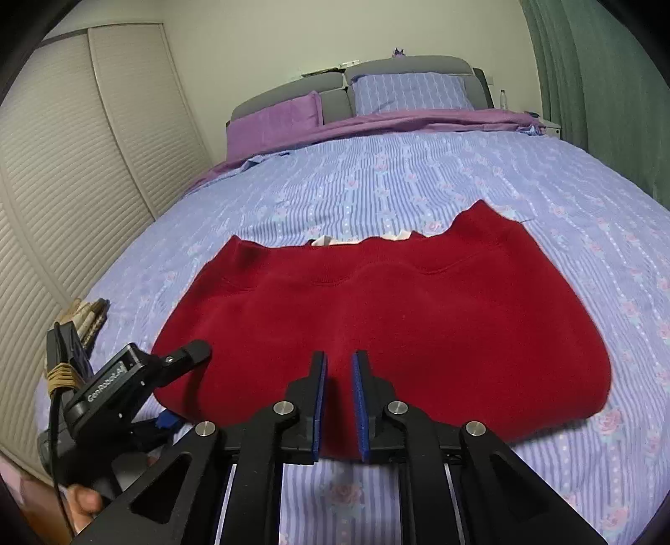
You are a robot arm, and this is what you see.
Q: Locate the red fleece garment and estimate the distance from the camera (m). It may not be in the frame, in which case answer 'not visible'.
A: (377,319), 0.15 m
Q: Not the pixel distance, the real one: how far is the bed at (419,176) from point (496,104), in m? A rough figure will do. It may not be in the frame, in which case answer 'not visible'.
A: About 1.85 m.
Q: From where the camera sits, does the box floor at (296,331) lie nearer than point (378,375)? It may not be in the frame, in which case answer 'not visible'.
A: not visible
